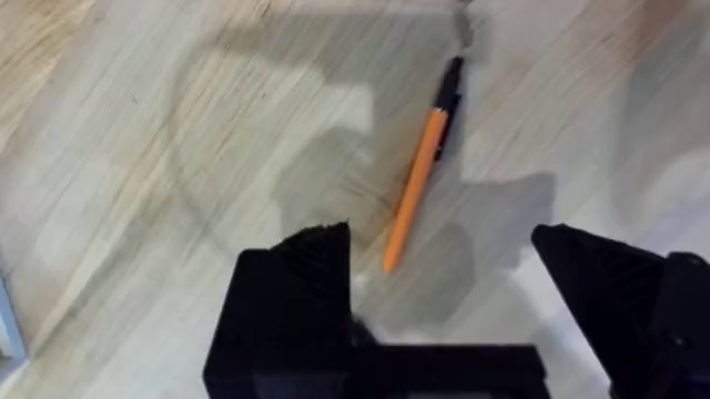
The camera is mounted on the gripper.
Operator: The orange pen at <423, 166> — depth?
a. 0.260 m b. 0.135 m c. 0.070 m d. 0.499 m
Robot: a
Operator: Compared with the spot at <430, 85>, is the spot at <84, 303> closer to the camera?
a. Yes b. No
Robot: b
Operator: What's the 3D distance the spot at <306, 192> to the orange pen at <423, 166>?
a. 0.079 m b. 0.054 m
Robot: a
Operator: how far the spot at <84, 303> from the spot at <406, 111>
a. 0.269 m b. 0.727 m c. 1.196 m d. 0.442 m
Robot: a
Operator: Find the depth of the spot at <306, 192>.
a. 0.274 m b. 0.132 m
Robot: a
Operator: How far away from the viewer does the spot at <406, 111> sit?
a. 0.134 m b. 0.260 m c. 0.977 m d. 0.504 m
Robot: b
